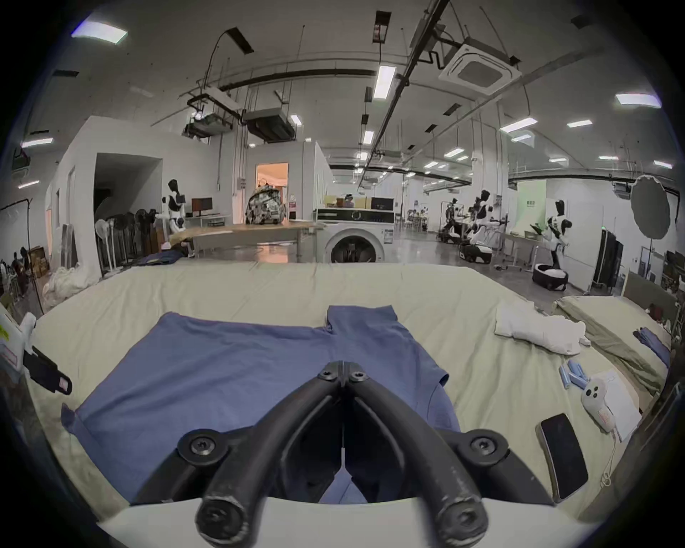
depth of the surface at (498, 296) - 63.6 cm
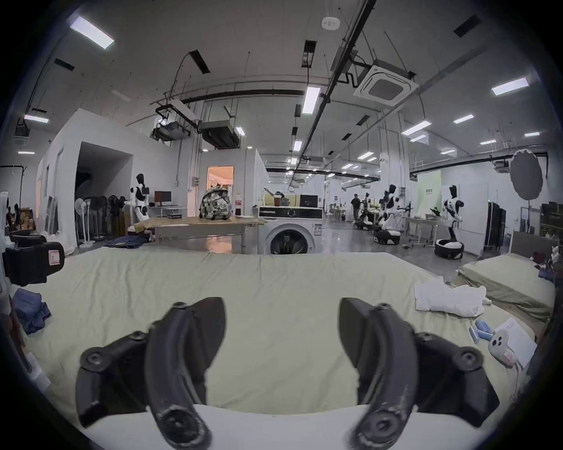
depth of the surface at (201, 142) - 591.8 cm
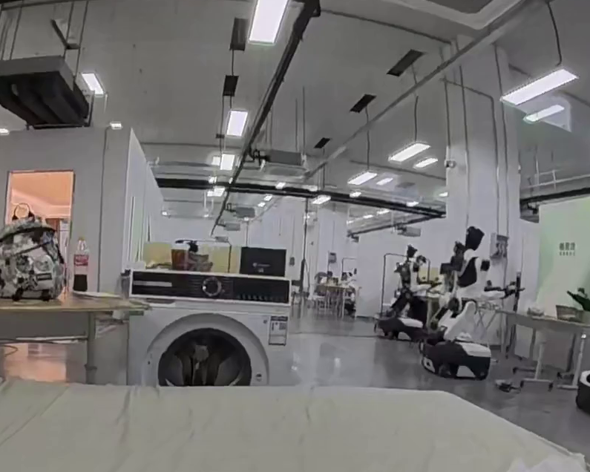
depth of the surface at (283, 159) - 857.6 cm
